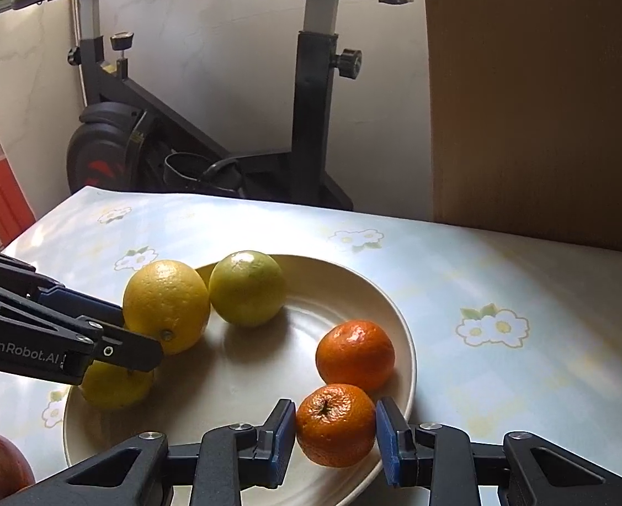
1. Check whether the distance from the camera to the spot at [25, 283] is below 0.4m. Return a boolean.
true
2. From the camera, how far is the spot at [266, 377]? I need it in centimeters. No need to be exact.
approximately 22cm
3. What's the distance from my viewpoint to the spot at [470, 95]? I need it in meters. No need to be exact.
approximately 0.30m
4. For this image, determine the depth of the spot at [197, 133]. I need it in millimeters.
approximately 853mm
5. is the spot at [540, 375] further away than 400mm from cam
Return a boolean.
false
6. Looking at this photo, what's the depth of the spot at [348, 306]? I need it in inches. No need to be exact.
approximately 10in
